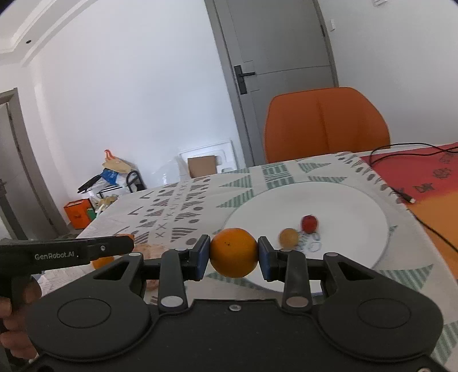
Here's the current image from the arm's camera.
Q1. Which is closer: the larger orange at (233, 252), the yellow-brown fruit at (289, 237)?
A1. the larger orange

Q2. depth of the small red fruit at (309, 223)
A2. 10.5 inches

